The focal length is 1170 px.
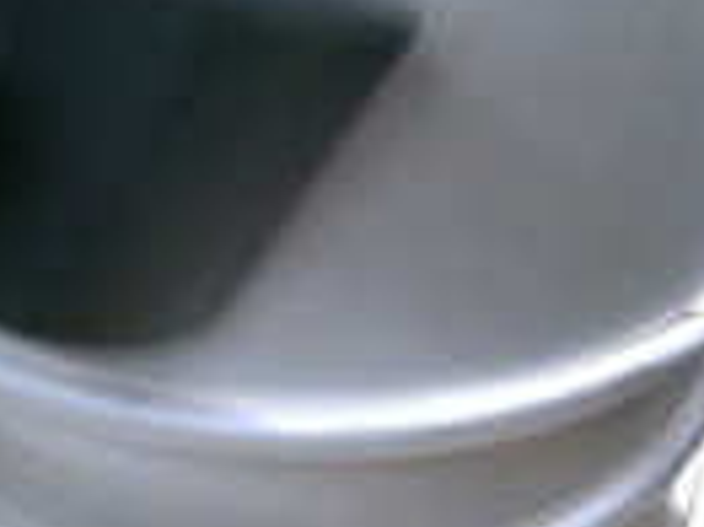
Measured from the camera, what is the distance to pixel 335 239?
61mm

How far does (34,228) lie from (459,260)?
22 millimetres

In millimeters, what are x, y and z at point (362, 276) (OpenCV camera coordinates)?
(0, 1, 62)

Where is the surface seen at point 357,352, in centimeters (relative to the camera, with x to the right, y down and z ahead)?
(0.0, 0.5, 6.5)

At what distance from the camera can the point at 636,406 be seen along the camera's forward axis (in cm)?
7.6

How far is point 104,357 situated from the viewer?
0.208 feet

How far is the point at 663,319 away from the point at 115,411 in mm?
33

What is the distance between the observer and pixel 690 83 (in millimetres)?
64

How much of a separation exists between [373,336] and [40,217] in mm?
19

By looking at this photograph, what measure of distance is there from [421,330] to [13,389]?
2.3 centimetres

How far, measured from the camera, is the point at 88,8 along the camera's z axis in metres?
0.052

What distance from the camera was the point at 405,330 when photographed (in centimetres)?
6.5

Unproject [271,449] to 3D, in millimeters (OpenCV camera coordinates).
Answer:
(-5, 10, 65)

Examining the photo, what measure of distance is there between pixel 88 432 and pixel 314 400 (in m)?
0.013

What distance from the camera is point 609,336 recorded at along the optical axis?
7.1 centimetres

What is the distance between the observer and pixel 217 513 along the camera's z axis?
69mm

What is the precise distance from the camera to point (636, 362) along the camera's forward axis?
72mm
